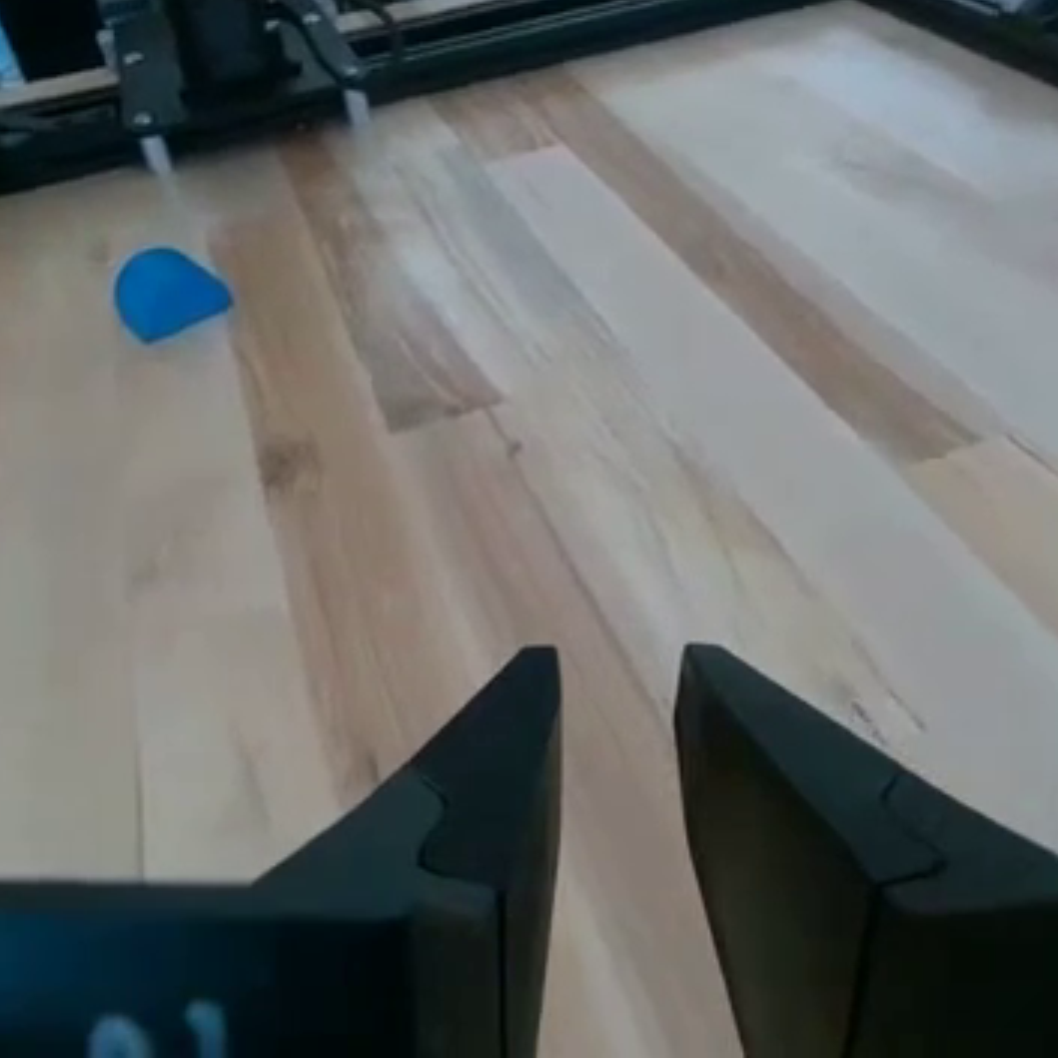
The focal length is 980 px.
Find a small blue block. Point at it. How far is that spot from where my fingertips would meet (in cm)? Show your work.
Where the fingertips would meet: at (623, 694), depth ≈ 10.9 cm
Small blue block: at (172, 292), depth ≈ 37.9 cm
Ahead = object depth − fingertip depth = 37.9 − 10.9 = 27.0 cm
Right of the fingertips ≈ -14.9 cm
Down from the fingertips ≈ -11.0 cm
Distance = √(ahead² + right² + down²) = √(27.0² + (-14.9)² + (-11.0)²) = 32.7 cm
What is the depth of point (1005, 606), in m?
0.246
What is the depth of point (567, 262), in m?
0.391
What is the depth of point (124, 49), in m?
0.575
